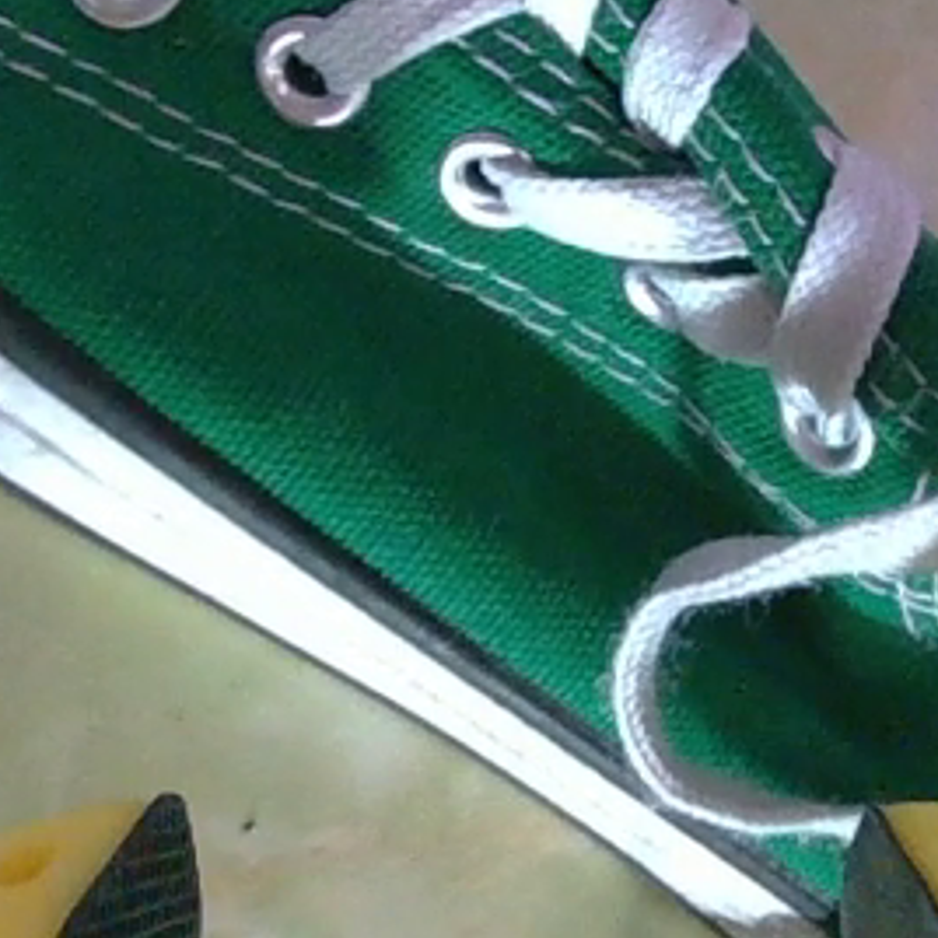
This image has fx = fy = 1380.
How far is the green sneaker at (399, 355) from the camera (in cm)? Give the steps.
Actual size ~ 6.7 cm
Opposite edges: (176, 575), (745, 16)
Size in the image = sqrt((745 - 176)**2 + (575 - 16)**2) = 798 px
Depth = focal length * actual size / size in the image = 1380 * 6.7 / 798 = 11.6 cm
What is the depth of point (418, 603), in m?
0.12
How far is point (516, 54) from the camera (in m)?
0.11
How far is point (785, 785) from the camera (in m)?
0.12
